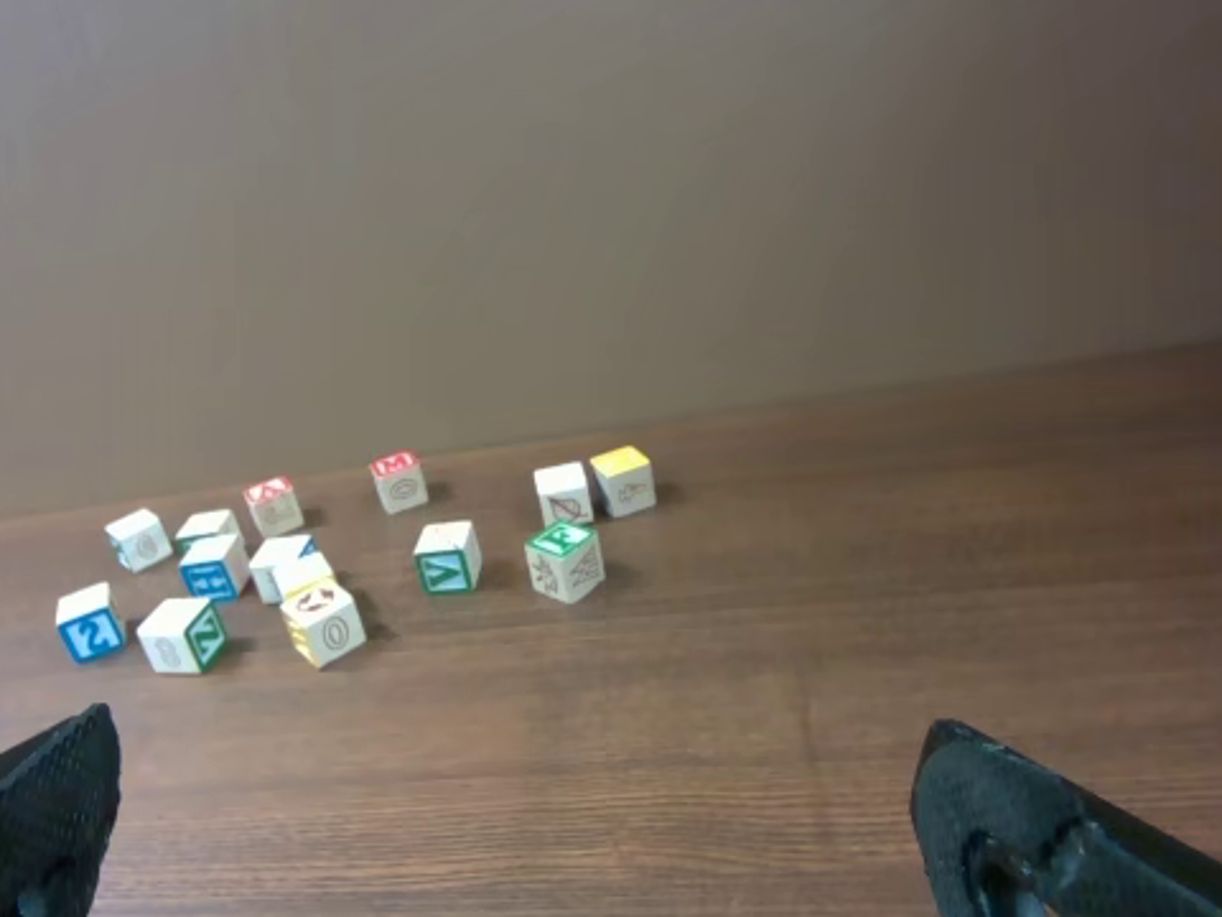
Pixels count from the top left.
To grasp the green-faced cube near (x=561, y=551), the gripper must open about 3.9 centimetres.
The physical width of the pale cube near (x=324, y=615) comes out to 3.7 centimetres.
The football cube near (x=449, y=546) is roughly 3.6 centimetres across.
